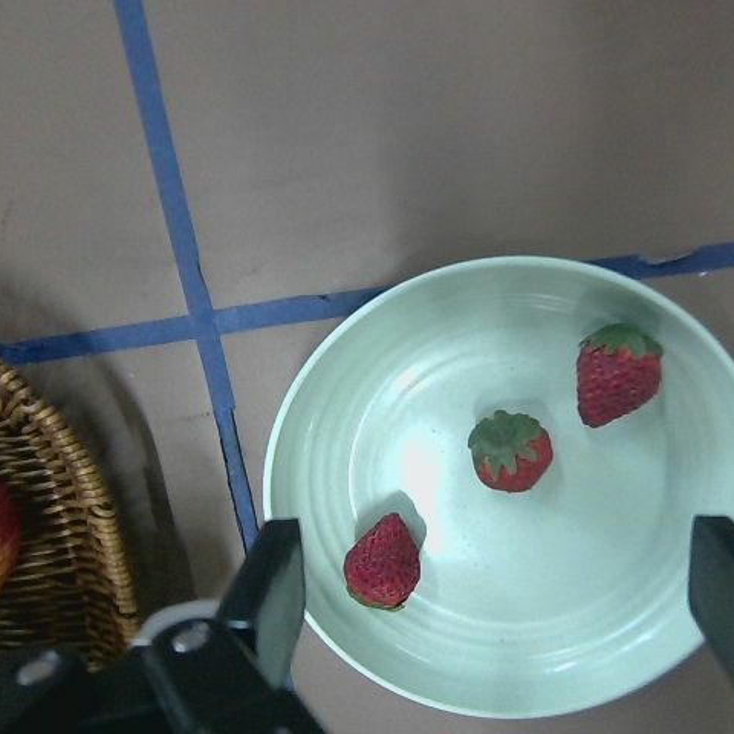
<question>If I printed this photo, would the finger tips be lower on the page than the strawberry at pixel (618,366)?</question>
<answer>Yes</answer>
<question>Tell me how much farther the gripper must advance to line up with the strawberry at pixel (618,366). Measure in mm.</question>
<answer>Approx. 100 mm</answer>
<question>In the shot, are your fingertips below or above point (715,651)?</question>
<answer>Above</answer>
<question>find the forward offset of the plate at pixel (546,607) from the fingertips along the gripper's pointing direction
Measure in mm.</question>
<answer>Approx. 135 mm</answer>
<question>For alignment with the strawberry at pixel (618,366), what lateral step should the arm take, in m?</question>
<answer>0.047 m to the right</answer>
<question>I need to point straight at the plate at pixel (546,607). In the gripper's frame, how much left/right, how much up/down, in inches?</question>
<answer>1.2 in to the right, 3.8 in down</answer>
